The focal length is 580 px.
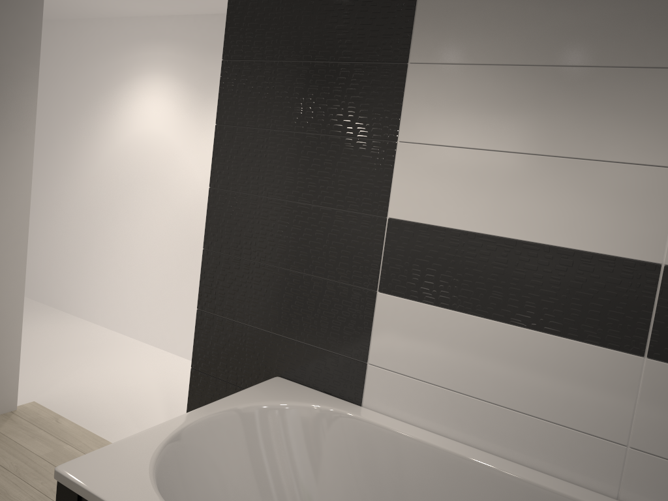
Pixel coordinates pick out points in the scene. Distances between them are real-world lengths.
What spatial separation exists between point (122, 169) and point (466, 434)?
3.63 m

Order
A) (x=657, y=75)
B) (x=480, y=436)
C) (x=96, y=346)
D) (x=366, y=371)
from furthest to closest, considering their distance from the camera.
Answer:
1. (x=96, y=346)
2. (x=366, y=371)
3. (x=480, y=436)
4. (x=657, y=75)

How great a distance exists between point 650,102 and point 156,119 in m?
3.62

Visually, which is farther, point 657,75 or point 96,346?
point 96,346

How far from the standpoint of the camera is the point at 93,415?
3296 mm

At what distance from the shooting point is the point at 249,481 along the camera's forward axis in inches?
79.4

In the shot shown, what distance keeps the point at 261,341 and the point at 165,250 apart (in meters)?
2.24

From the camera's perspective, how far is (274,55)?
2373 millimetres

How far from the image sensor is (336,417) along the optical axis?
2.15 m

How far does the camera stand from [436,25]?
6.60ft

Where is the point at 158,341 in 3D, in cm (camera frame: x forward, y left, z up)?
(451, 137, -86)

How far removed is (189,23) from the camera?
4.23m

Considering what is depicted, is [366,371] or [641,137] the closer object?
[641,137]

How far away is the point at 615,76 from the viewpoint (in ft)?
5.67

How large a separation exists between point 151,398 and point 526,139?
2825 millimetres

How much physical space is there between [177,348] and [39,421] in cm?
134

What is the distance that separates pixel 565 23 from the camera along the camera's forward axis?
1794 millimetres

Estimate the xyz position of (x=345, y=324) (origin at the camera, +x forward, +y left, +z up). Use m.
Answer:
(2.24, -0.04, -0.36)

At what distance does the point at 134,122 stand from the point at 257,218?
8.51 feet

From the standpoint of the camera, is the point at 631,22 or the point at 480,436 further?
the point at 480,436

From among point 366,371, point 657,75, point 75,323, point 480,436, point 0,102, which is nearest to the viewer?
point 657,75

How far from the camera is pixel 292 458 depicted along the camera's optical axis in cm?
211

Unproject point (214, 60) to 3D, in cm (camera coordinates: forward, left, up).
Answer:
(412, 85, 122)
